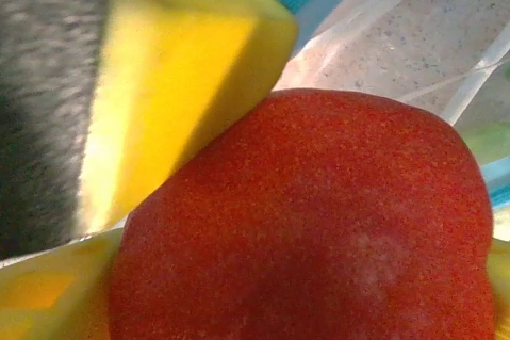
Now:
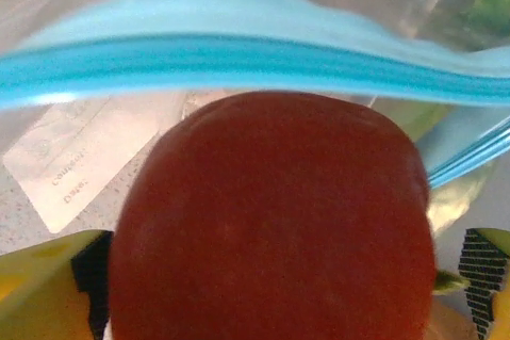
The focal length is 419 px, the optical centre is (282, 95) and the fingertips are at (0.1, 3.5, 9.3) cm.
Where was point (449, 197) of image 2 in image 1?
[506, 218]
